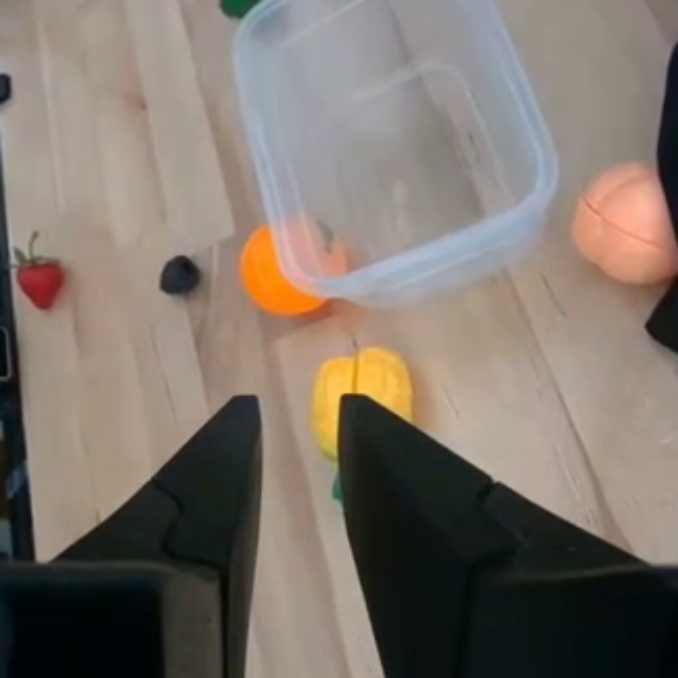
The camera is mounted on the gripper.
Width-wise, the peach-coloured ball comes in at 3.9 centimetres.
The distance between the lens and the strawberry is 48.4 centimetres.
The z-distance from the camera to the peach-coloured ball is 27.9 centimetres.
